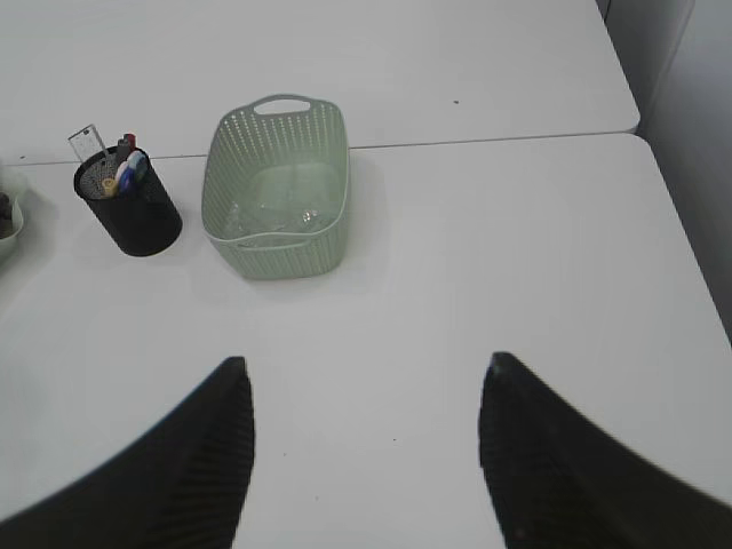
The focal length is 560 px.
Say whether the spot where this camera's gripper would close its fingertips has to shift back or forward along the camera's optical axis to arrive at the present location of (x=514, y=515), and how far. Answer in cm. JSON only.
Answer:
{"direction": "back", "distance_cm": 2.3}

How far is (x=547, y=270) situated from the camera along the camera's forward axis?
610 mm

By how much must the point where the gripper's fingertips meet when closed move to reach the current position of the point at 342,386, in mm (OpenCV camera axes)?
(-24, 106, 432)

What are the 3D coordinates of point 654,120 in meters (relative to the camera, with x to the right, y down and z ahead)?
(0.406, -0.188, 0.803)

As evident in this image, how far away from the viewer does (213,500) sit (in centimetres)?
9.1

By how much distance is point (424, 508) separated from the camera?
0.481 meters

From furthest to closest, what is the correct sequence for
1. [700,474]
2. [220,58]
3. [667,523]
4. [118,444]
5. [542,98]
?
[220,58], [542,98], [118,444], [700,474], [667,523]

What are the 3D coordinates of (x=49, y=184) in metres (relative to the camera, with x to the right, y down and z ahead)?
(-0.429, -0.092, 0.761)

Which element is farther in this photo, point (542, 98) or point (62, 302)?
point (542, 98)

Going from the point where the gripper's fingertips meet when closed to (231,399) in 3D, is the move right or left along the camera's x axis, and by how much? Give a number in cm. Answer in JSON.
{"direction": "left", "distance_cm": 2.3}

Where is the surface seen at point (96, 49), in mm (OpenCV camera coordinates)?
(-451, -337, 938)

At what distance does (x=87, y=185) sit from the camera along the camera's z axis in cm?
60.8

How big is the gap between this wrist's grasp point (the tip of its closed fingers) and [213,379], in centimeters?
3.2

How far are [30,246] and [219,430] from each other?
72.4cm

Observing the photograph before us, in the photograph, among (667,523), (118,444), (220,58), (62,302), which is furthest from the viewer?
(220,58)

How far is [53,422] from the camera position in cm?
56.0

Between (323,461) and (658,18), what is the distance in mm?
757

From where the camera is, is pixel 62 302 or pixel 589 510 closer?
pixel 589 510

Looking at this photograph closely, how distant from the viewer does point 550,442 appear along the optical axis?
8.3cm

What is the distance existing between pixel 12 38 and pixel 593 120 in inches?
38.07

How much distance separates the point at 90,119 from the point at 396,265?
1.742ft

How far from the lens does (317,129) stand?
2.290 ft

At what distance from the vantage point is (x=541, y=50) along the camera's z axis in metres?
0.833

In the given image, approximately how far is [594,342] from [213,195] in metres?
0.429

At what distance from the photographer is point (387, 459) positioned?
508 millimetres

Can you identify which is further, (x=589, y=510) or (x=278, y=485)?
(x=278, y=485)
